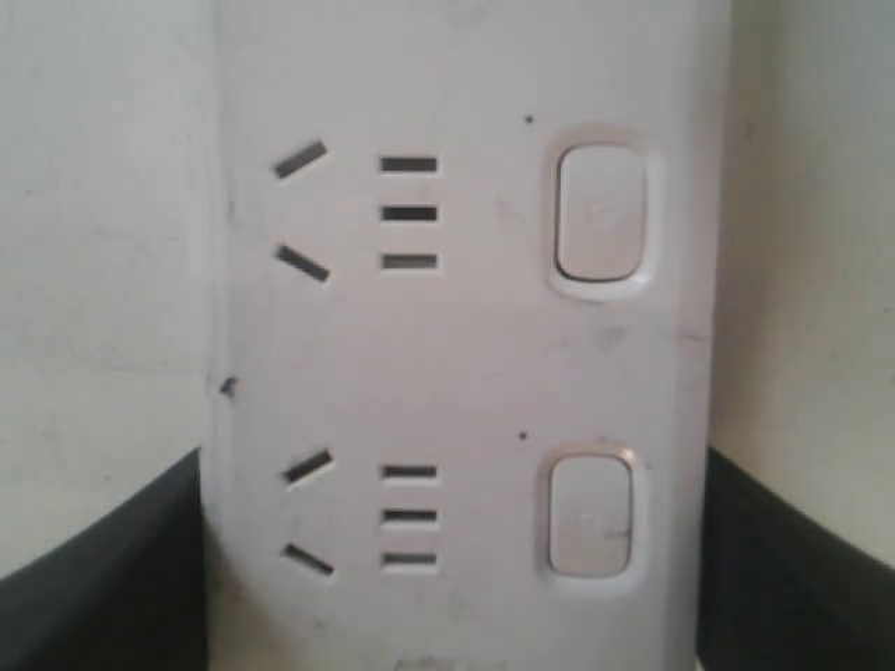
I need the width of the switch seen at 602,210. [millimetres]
10 millimetres wide.
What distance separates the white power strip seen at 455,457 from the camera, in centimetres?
Depth: 9 centimetres.
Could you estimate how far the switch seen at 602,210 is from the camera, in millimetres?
It's 84 millimetres away.
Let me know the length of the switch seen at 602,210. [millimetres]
That's around 17 millimetres.
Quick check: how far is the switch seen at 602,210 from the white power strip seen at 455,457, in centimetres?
4 centimetres or so.
